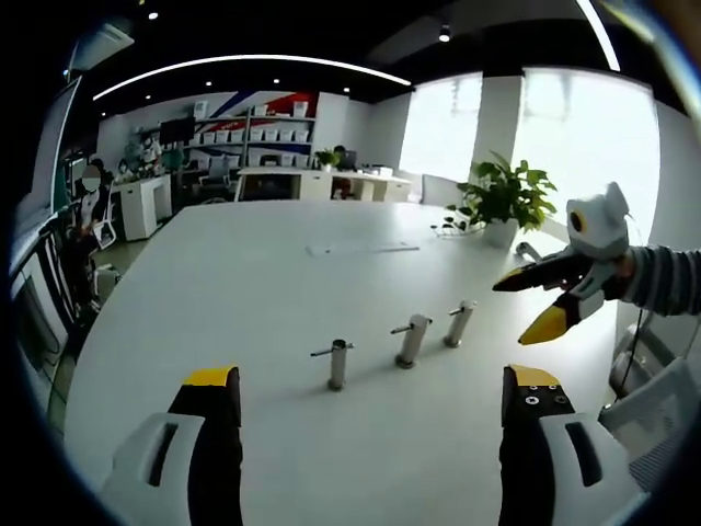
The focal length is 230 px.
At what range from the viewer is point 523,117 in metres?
1.85

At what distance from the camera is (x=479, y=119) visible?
2.34m

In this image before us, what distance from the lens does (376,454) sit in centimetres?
15.1

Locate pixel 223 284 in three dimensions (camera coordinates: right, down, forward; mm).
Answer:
(-238, 28, 339)

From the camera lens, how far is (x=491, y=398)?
20.9cm

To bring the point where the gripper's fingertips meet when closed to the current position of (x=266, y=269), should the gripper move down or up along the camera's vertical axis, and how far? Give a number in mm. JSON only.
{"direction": "up", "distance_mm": 56}

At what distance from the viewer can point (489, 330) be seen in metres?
0.33

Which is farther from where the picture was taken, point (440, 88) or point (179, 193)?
point (179, 193)

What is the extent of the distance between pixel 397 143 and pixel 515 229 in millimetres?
4289

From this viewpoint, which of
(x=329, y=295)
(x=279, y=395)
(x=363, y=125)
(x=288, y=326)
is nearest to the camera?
(x=279, y=395)

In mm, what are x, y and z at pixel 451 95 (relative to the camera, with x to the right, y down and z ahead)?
(1417, -2806, 2827)

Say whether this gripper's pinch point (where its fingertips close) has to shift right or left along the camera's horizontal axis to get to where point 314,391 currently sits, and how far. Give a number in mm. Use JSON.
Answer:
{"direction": "left", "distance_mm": 54}

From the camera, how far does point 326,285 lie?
0.39 m

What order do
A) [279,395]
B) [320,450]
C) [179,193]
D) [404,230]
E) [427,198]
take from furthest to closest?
[179,193] → [427,198] → [404,230] → [279,395] → [320,450]

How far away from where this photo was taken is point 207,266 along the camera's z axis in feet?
1.24

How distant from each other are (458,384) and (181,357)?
0.33 meters

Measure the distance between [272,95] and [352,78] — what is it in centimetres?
185.6

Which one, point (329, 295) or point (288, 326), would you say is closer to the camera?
point (288, 326)

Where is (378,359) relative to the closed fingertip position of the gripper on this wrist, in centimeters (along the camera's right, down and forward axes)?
(1.2, 5.0, 14.2)

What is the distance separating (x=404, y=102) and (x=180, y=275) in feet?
16.71

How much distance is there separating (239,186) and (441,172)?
9.726 ft

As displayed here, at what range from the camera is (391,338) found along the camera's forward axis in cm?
29.5

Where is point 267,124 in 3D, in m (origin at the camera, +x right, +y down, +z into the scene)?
(-2.101, -3.095, 3.995)

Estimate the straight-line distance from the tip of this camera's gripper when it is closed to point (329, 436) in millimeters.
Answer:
106

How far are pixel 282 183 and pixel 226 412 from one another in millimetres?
4866

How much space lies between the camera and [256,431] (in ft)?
0.49
